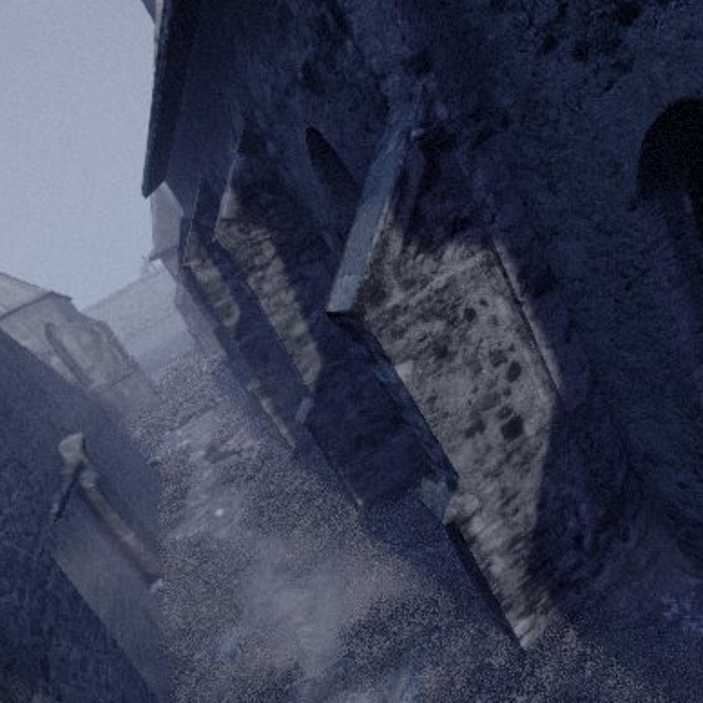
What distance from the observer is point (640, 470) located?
16.6 ft

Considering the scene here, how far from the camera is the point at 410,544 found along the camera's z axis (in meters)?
7.55

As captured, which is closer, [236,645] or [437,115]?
[437,115]

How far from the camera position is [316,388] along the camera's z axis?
342 inches

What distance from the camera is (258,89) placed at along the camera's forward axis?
7.15 m

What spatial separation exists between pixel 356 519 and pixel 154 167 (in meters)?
9.06

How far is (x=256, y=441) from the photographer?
16782 mm

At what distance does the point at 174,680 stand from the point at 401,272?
690 centimetres

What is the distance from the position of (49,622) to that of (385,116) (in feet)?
18.8

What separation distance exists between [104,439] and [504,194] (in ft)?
43.7

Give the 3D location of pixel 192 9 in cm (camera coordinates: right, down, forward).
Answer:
(-172, -376, 722)

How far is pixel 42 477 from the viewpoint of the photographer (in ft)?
31.4

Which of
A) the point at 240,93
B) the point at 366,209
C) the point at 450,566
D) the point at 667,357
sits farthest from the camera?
the point at 240,93

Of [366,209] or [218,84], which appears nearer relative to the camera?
[366,209]

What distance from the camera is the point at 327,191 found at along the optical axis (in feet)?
23.4

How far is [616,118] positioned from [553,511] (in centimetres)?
321

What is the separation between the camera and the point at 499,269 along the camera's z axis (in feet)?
15.4

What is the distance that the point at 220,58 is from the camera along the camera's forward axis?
769 cm

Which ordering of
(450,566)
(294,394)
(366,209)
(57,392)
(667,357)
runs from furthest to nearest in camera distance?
1. (57,392)
2. (294,394)
3. (450,566)
4. (366,209)
5. (667,357)

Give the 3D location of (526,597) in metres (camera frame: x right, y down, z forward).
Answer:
(1.61, 2.25, 4.95)

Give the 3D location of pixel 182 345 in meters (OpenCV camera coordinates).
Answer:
(-17.36, -0.25, 62.86)

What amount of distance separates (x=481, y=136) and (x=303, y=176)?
10.9ft

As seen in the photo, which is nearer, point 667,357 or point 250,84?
point 667,357
